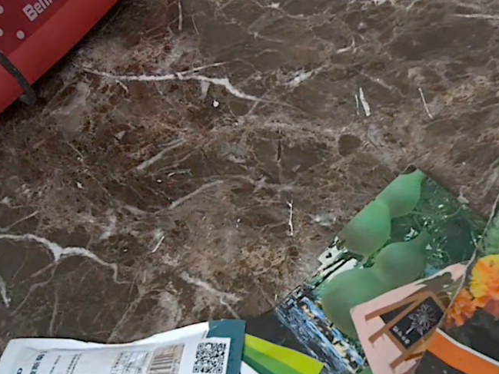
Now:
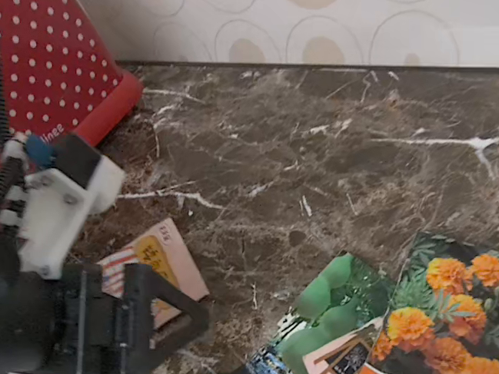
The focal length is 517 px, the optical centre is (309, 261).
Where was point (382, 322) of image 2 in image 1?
[463, 272]
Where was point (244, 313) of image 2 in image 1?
[277, 240]
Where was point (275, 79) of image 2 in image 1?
out of view
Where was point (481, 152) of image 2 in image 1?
out of view
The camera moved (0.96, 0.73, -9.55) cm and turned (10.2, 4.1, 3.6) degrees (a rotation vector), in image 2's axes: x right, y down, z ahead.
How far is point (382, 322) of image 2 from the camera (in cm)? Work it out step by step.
In image 1: (463, 272)
Lens distortion: small
Corrected for the turn = (463, 272) rotated by (-10.2, -4.1, -3.6) degrees = (429, 356)
Shift in x = 429 − 382 = 47 px
Pixels from centre = 429 − 309 = 120 px
Depth = (focal length × move right − pixels from centre × move ahead) ÷ shift = (517 × 0.96 − 120 × (-9.55)) ÷ 47 = (496.32 − (-1146)) ÷ 47 = 1642.32 ÷ 47 = 34.9 cm
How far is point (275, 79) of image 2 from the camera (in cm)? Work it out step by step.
In image 1: out of view, so can't triangulate
Depth by eye ≈ 60.3 cm
